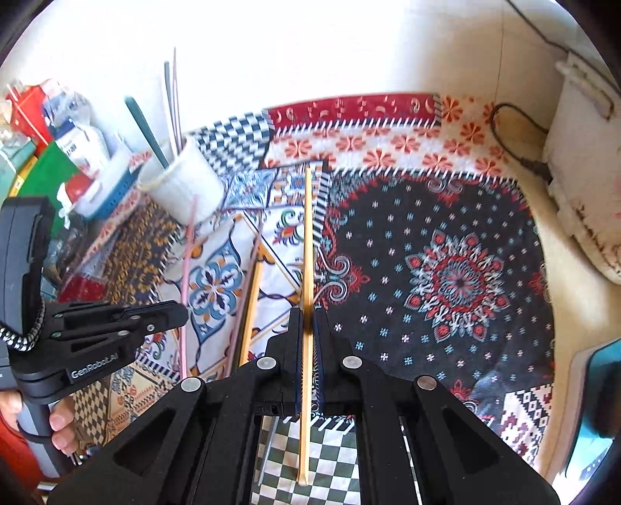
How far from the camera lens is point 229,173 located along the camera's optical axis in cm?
32.6

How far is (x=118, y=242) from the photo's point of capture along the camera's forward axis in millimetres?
350

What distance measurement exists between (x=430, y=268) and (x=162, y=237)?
1.121 feet

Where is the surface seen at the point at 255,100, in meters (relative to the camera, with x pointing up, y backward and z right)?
(0.240, -0.307, -0.074)

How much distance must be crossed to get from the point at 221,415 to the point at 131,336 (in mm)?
100

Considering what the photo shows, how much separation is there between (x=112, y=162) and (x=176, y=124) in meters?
0.22

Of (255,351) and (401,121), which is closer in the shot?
(255,351)

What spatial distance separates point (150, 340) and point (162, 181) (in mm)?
188

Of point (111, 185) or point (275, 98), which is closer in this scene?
point (275, 98)

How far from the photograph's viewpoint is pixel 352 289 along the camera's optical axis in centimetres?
20.5

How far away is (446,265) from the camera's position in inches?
7.47

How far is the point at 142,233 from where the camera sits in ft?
1.10

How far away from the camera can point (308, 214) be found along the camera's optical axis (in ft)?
0.49

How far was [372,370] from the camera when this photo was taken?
0.237ft

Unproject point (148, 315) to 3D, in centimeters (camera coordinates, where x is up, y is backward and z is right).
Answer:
(-4.2, -14.1, -11.0)

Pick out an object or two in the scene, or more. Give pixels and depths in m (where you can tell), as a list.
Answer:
- yellow chopstick (307, 241): 0.142 m
- black cable (535, 168)
- white cup (186, 186): 0.245 m

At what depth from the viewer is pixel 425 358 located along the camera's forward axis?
0.16 metres

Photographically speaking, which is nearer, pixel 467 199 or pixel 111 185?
pixel 467 199
